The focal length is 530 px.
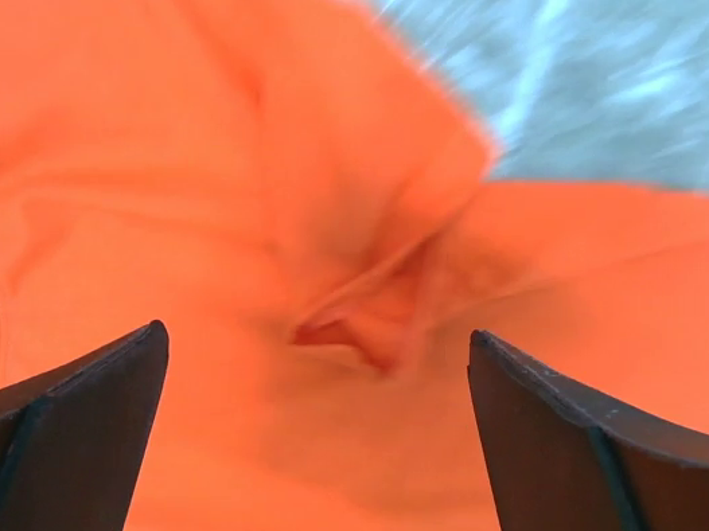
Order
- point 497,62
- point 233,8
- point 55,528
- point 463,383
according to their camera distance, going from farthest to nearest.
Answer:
point 463,383 > point 497,62 > point 233,8 > point 55,528

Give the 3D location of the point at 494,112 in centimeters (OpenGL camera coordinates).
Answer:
(6.3, 6.9, -24.0)

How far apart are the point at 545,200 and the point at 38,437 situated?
0.227 m

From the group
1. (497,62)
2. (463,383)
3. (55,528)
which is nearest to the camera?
(55,528)

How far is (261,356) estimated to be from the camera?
0.785 ft

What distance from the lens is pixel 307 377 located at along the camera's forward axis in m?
0.244

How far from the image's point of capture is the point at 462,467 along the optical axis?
26.6cm

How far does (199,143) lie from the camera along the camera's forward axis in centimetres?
22.0

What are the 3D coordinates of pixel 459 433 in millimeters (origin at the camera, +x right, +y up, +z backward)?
(52, -84, -262)

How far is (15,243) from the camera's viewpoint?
0.214 m

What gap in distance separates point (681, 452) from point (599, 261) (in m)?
0.210

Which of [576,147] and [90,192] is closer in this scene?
[90,192]

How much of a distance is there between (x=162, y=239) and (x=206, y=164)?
0.123 ft

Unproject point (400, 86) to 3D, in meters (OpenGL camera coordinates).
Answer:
(0.020, 0.078, -0.231)

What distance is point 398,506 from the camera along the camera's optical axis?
0.263 metres

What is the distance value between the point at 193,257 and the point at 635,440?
191 millimetres

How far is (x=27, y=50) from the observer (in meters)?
0.204

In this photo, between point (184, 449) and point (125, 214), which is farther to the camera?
point (184, 449)

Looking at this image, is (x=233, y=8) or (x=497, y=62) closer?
(x=233, y=8)

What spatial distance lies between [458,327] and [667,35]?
0.166 m

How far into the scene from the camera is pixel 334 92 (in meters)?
0.227

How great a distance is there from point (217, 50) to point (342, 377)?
0.153 m

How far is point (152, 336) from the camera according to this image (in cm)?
13.7
